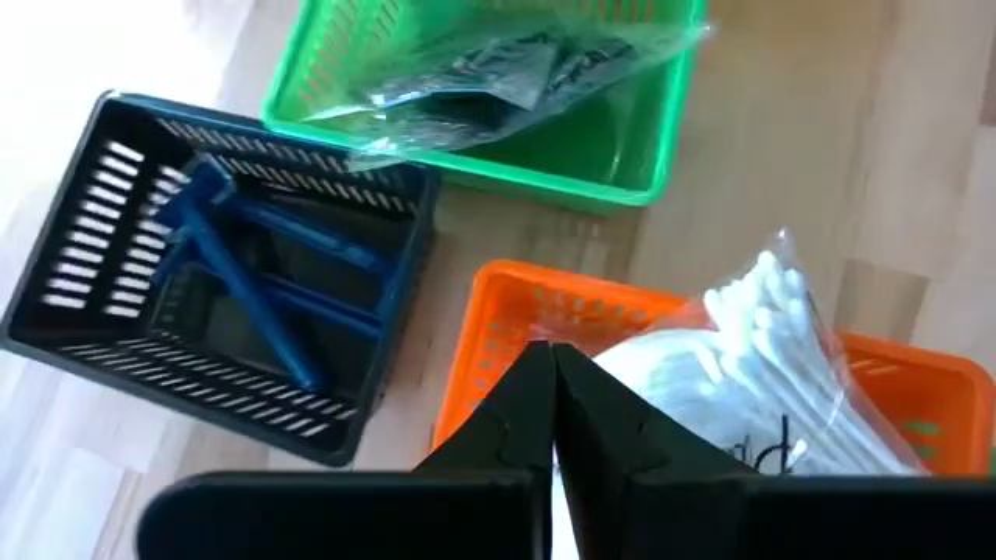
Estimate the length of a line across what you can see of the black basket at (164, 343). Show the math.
Real span ≈ 10.9 cm
Edges: (173, 408), (272, 134)
Span in the image = sqrt((272 - 173)^2 + (408 - 134)^2) = 291 px
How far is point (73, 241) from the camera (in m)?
0.211
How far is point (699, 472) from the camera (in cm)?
5.7
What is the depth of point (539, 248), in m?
0.232
